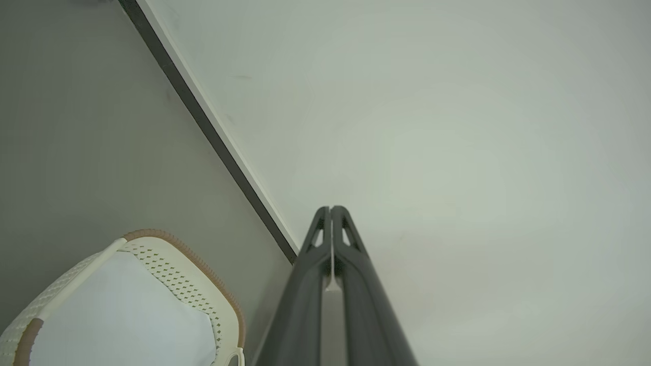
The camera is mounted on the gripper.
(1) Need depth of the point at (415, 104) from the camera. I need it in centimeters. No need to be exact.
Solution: 60cm
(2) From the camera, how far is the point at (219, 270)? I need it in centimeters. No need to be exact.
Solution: 64cm
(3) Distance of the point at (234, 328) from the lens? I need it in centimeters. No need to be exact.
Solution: 47cm
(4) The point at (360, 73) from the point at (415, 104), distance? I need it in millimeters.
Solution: 155mm
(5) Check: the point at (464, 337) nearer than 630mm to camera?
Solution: no
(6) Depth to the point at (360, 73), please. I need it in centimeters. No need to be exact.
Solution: 58cm
